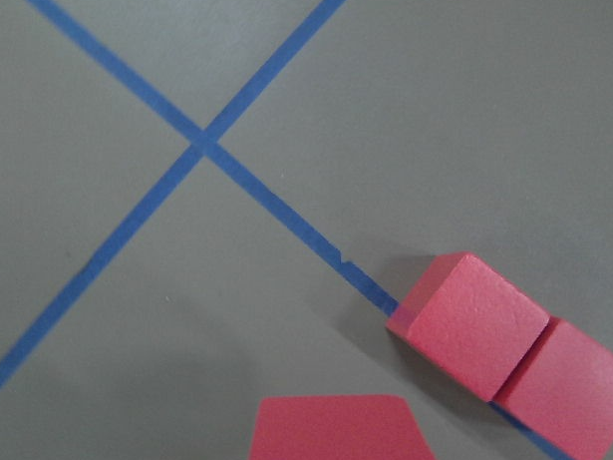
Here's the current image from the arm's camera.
Tell me how far into the scene the point at [368, 192] sits, measured from the camera.
[1] 0.158 metres
[2] 0.265 metres
Answer: [2]
Please compare the point at [304, 442] and the point at [268, 249] and say which is nearer to the camera.
[1] the point at [304, 442]
[2] the point at [268, 249]
Answer: [1]
So how far is the point at [346, 244] from the point at [304, 442]?
[1] 0.049 metres
[2] 0.238 metres
[3] 0.140 metres
[4] 0.083 metres
Answer: [3]
distance camera the point at [297, 116]
[1] 0.113 metres
[2] 0.173 metres
[3] 0.266 metres
Answer: [3]
Would you say the point at [166, 175] sits under 0.39 metres away from the camera?
[1] Yes
[2] No
Answer: [1]
Please report the distance between the lens and the point at [325, 251].
[1] 0.263 metres
[2] 0.718 metres
[3] 0.159 metres
[4] 0.434 metres
Answer: [1]
depth of the point at [346, 244]
[1] 0.770 metres
[2] 0.263 metres
[3] 0.450 metres
Answer: [2]
